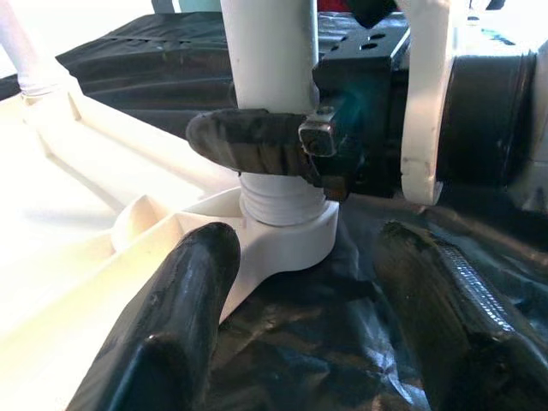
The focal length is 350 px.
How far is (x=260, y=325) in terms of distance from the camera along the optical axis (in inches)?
5.83

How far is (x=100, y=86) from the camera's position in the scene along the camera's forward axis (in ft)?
1.27

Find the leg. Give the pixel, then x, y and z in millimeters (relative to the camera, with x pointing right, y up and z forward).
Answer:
(271,51), at (-3, 51, 113)

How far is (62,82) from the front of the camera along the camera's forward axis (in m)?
0.31

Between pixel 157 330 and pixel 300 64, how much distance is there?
94mm

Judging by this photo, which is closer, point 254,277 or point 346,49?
point 346,49

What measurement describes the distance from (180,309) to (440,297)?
0.05 m

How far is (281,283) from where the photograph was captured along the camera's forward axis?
16.3 centimetres

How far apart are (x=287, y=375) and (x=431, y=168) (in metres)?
0.09

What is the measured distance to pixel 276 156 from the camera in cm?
11.4

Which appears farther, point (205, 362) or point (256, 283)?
point (256, 283)

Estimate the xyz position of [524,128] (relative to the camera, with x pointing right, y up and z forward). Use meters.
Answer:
(0.062, 0.020, 0.088)

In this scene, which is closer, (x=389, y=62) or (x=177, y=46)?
(x=389, y=62)

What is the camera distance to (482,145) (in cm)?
9.0

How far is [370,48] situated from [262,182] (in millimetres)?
61

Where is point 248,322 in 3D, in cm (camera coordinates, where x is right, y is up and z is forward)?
(-1.3, -5.0, 15.0)

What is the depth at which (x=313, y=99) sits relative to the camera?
0.12 metres

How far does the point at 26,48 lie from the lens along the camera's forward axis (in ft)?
0.94
